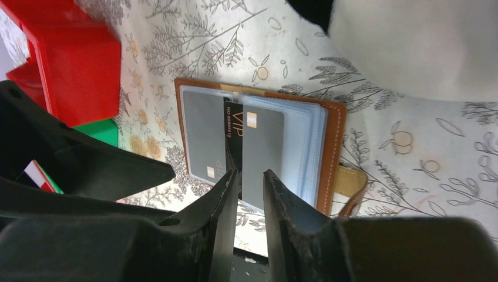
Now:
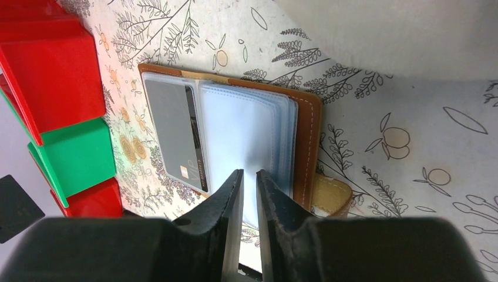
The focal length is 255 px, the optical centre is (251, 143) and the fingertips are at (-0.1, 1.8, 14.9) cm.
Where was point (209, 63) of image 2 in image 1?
[249, 76]
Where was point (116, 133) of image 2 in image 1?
[127, 134]
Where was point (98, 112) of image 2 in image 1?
[111, 113]
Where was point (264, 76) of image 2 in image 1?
[300, 89]
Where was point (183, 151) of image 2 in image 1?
[212, 153]
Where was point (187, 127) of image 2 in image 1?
[220, 132]
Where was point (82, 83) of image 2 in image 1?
[102, 85]
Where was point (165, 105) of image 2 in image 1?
[200, 113]
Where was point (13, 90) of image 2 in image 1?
[45, 87]
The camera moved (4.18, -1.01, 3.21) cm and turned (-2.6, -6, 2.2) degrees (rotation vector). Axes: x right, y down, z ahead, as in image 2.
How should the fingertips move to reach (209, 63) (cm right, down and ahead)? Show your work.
Same point in image 1: (249, 76)
Lens distortion: small
With the camera's turn undone = (249, 76) rotated by (2.6, 6, -2.2) degrees = (273, 63)
Shift in x = 273 - 209 = 64 px
Pixels from centre = 273 - 251 = 22 px
Depth = (focal length * move right - pixels from centre * move ahead) / shift = (255 * 4.18 - 22 * 3.21) / 64 = (1065.9 - 70.62) / 64 = 995.28 / 64 = 15.6 cm
Right of the camera = (x - centre x) * depth / focal length = (209 - 251) * 15.6 / 255 = -2.6 cm
Down from the camera = (y - centre y) * depth / focal length = (63 - 143) * 15.6 / 255 = -4.9 cm
From the fingertips = (right, down, depth) - fingertips = (-2.6, -4.9, 15.6) - (-0.1, 1.8, 14.9) = (-2.5, -6.7, 0.7) cm
Between the fingers? no
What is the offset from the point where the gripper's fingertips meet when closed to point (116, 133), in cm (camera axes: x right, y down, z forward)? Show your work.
Same point in image 1: (127, 134)
Lens distortion: small
With the camera's turn undone = (127, 134) rotated by (2.6, 6, -2.2) degrees = (158, 127)
Shift in x = 158 - 116 = 42 px
Pixels from centre = 158 - 251 = -93 px
Depth = (focal length * move right - pixels from centre * move ahead) / shift = (255 * 4.18 - (-93) * 3.21) / 42 = (1065.9 - (-298.53)) / 42 = 1364.43 / 42 = 32.5 cm
Right of the camera = (x - centre x) * depth / focal length = (116 - 251) * 32.5 / 255 = -17.2 cm
Down from the camera = (y - centre y) * depth / focal length = (133 - 143) * 32.5 / 255 = -1.3 cm
From the fingertips = (right, down, depth) - fingertips = (-17.2, -1.3, 32.5) - (-0.1, 1.8, 14.9) = (-17.1, -3.1, 17.6) cm
Between the fingers? no
